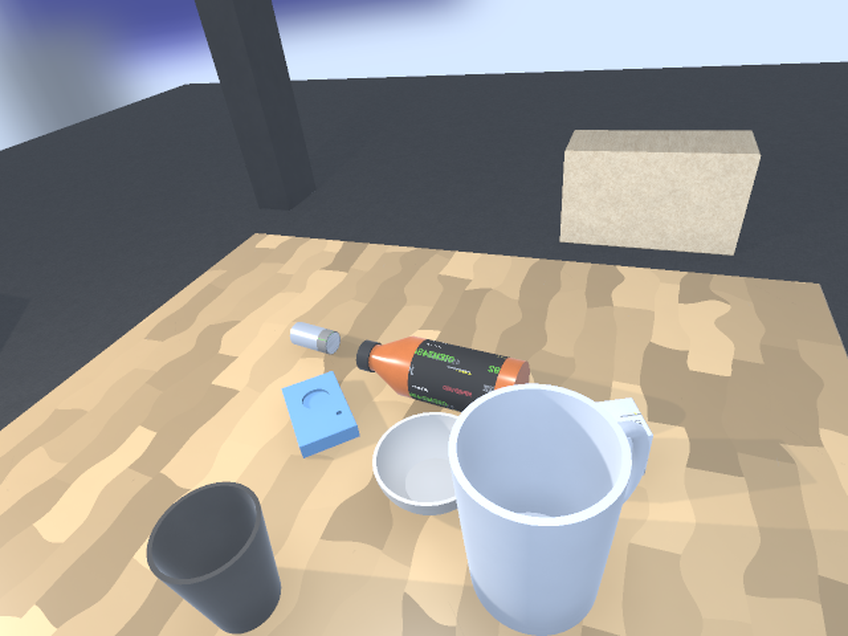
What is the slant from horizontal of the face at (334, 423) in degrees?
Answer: About 0°
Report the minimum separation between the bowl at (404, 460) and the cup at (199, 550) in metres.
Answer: About 0.082 meters
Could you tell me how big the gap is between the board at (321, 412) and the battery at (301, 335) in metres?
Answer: About 0.038 meters
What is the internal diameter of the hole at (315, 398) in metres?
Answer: About 0.026 meters
